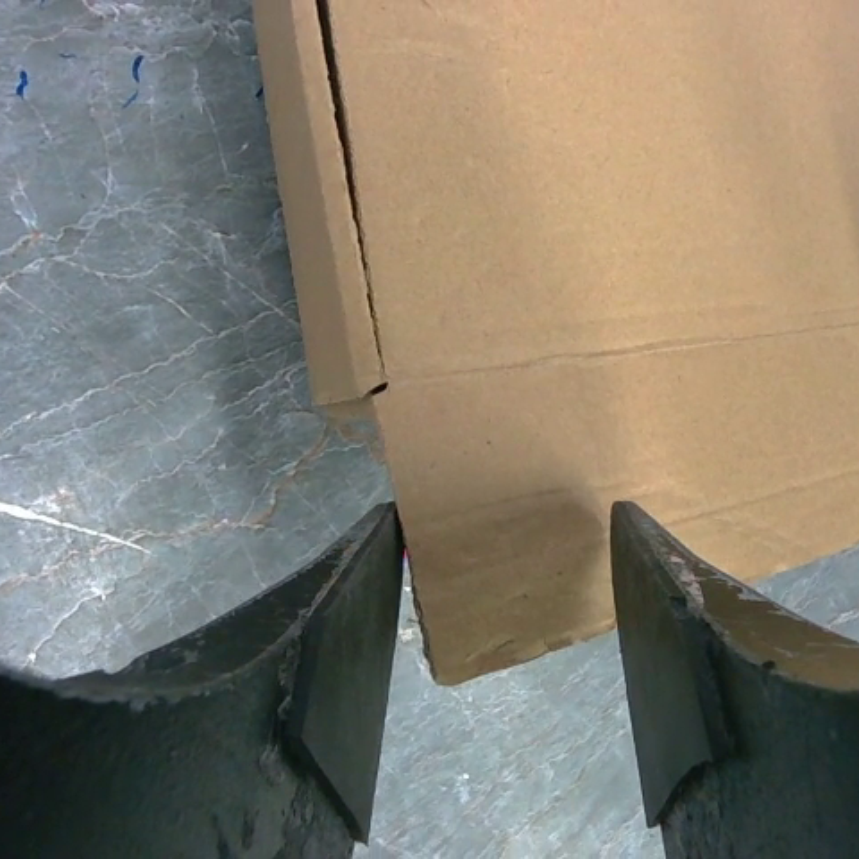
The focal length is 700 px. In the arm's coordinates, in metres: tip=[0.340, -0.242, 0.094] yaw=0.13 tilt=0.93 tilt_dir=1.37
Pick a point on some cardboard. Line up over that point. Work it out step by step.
Cardboard: pixel (711, 263)
Spot straight below the gripper: (499, 518)
Offset right in the picture ≈ 0.059 m
Offset up in the picture ≈ 0.059 m
Picture right, in the arm's axes = (cos(yaw), sin(yaw)) = (cos(0.13), sin(0.13)) = (0.992, 0.130)
Picture up, in the arm's axes = (-sin(yaw), cos(yaw)) = (-0.130, 0.992)
Move = offset right × picture right + offset up × picture up = 0.059 × (0.992, 0.130) + 0.059 × (-0.130, 0.992) = (0.051, 0.066) m
Target = tip + move = (0.340, -0.242) + (0.051, 0.066) = (0.391, -0.176) m
Distance to move = √(0.051² + 0.066²) = 0.083 m
Already lined up (within 0.02 m)? 0.083 ≥ 0.02, so no
